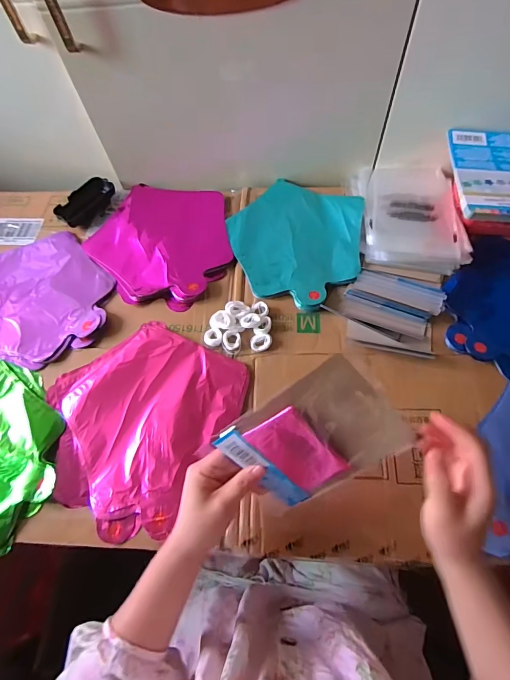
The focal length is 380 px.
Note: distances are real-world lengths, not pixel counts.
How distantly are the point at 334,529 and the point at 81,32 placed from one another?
0.693 meters

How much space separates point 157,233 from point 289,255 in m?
0.228

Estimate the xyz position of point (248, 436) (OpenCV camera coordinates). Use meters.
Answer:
(-0.006, 0.091, 0.353)

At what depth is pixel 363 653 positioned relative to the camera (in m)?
0.349

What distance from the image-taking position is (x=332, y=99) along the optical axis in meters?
0.621

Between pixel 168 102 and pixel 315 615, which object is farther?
pixel 168 102

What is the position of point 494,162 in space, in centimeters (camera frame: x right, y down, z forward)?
(35.7, -26.5, 56.0)

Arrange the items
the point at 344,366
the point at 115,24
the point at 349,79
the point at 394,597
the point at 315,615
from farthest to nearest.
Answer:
the point at 349,79
the point at 394,597
the point at 115,24
the point at 315,615
the point at 344,366

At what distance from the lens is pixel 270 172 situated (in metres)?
0.680

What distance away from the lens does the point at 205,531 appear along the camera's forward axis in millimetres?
354

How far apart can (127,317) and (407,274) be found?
42.6 cm

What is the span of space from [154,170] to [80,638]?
0.665m

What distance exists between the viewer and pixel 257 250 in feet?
1.983

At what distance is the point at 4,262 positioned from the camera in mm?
637

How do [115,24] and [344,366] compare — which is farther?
[115,24]

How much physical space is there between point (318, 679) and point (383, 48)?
791 mm

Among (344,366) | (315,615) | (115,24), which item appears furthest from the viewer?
(115,24)

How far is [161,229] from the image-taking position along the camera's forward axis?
2.112 ft

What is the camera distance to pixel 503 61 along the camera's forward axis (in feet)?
1.816

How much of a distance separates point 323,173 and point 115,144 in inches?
14.36

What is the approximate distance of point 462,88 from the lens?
0.587m

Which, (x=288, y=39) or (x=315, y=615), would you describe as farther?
(x=288, y=39)

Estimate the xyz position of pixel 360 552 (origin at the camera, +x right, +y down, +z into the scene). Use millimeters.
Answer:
(119, 240, 424)
